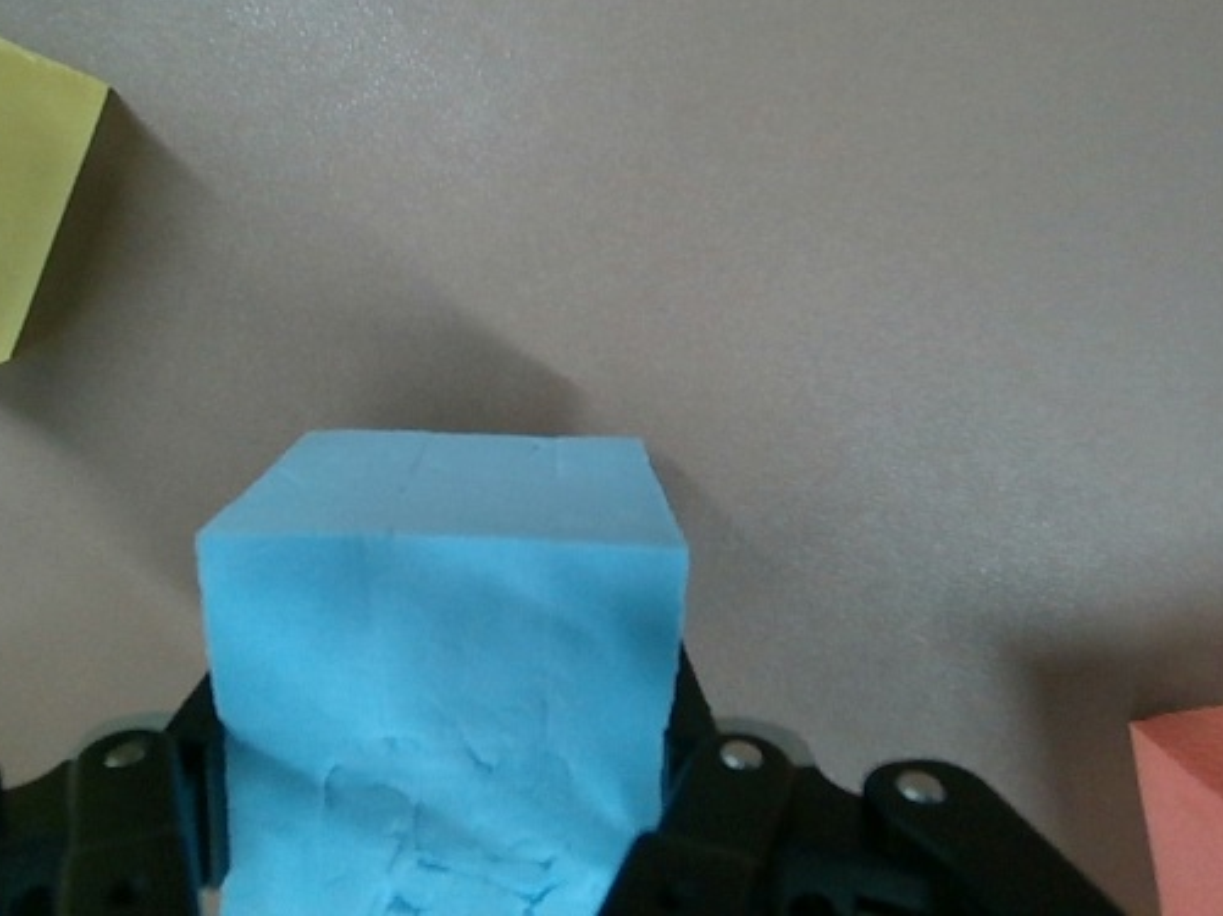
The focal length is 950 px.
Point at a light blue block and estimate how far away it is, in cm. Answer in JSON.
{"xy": [447, 611], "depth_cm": 11.6}
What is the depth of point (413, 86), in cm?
18.8
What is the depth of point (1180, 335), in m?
0.188
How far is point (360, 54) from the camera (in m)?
0.188
